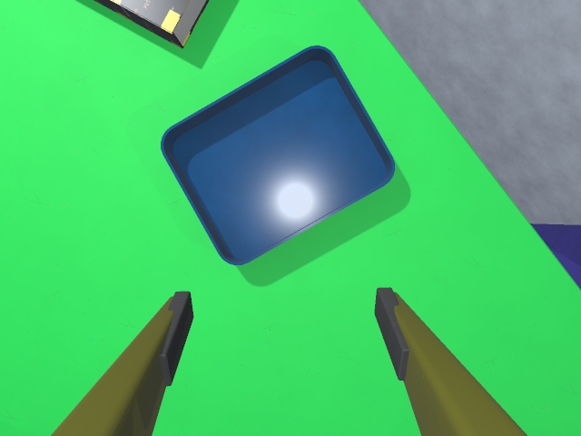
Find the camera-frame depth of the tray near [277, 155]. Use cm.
36.2 cm
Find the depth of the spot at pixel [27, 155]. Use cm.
37.3 cm
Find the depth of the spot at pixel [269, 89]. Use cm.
36.2 cm
